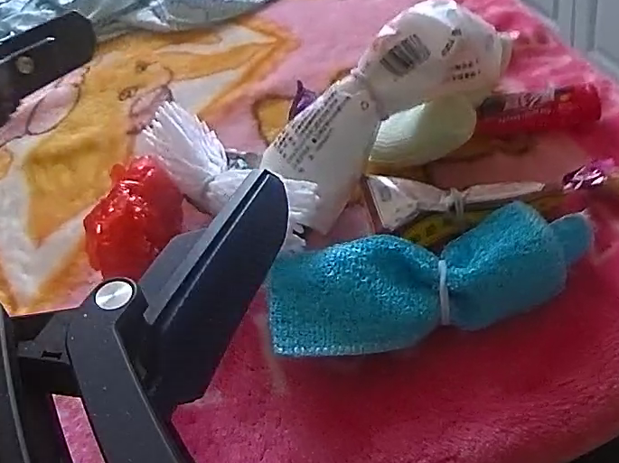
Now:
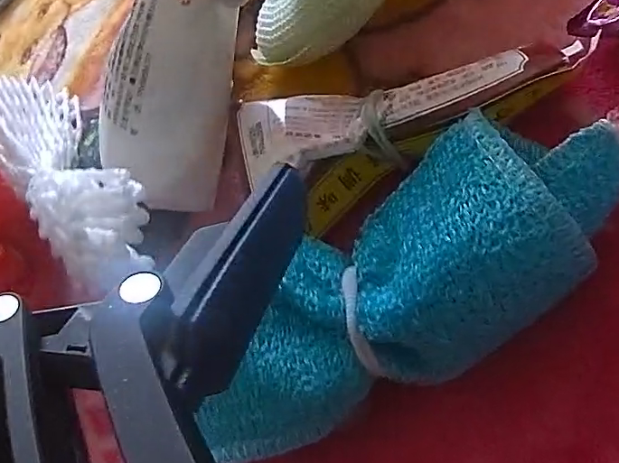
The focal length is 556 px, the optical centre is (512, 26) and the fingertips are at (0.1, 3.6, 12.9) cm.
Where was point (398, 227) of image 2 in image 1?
[472, 243]
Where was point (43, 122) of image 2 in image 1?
[208, 145]
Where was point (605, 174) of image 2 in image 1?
[579, 238]
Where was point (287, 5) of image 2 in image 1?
[404, 130]
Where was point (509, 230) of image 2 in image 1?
[534, 245]
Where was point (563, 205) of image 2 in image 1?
[559, 243]
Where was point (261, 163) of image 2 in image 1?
[388, 206]
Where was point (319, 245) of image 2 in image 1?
[422, 248]
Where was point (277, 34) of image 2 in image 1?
[393, 144]
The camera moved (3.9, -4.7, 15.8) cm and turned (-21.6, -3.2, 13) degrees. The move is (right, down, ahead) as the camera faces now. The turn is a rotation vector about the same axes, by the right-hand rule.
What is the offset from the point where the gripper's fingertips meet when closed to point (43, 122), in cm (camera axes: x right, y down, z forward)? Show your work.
In image 1: (208, 145)
Lens distortion: too large to triangulate
Depth ≈ 17.5 cm
Right of the camera ≈ -20.5 cm
Down from the camera ≈ 4.2 cm
From the fingertips = (right, down, depth) - fingertips = (-20.5, 4.2, 17.5) - (0.1, 3.6, 12.9) = (-20.6, 0.6, 4.6) cm
Would closing now pinch that exact spot? no
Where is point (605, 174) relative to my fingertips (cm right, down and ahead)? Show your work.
In image 1: (579, 238)
Lens distortion: too large to triangulate
Depth ≈ 14.0 cm
Right of the camera ≈ 2.4 cm
Down from the camera ≈ 3.9 cm
From the fingertips = (right, down, depth) - fingertips = (2.4, 3.9, 14.0) - (0.1, 3.6, 12.9) = (2.3, 0.3, 1.1) cm
Would closing now pinch that exact spot? maybe
